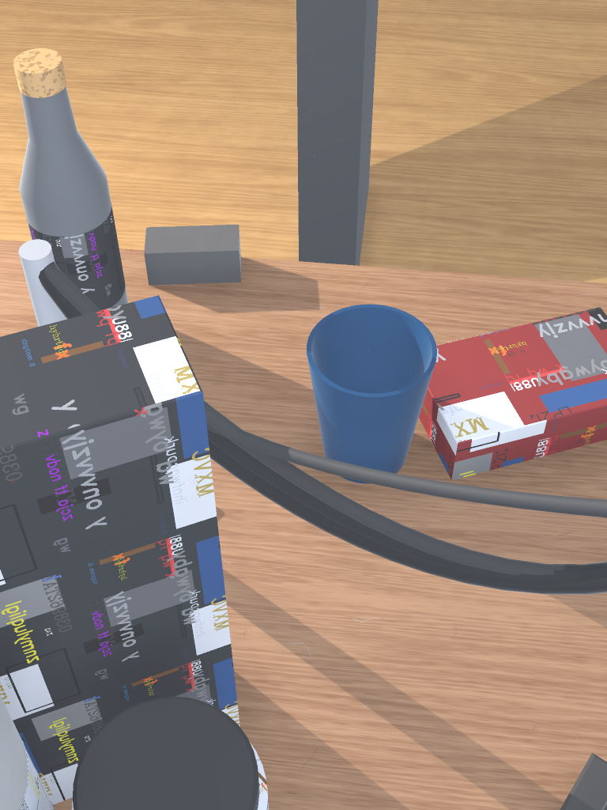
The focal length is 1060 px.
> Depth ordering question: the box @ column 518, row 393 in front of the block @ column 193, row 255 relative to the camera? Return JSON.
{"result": true}
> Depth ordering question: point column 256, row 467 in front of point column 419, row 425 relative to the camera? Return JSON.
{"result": true}
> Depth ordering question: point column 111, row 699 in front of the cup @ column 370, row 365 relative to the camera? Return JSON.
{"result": true}
